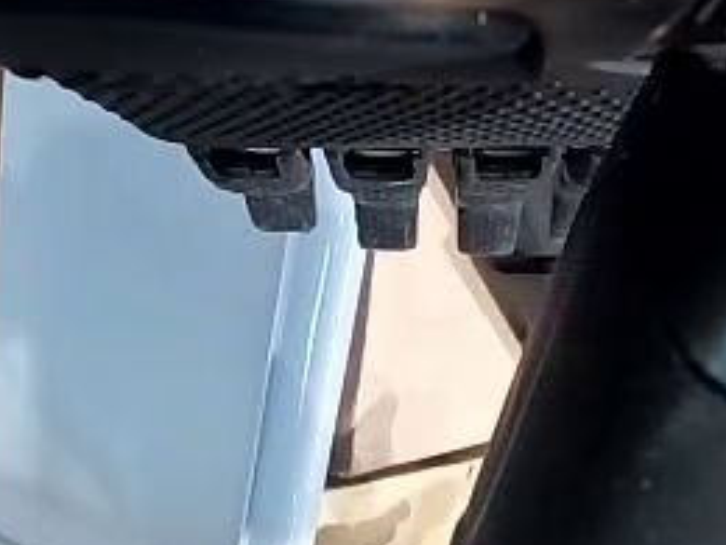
- less depth (the spot at pixel (216, 479) vs the spot at pixel (57, 347)): the spot at pixel (216, 479)
- more distant: the spot at pixel (490, 110) or the spot at pixel (135, 468): the spot at pixel (135, 468)
- deeper of the spot at pixel (635, 473) and the spot at pixel (93, 398): the spot at pixel (93, 398)
- the spot at pixel (26, 482) depth (from camera): 52.4 centimetres
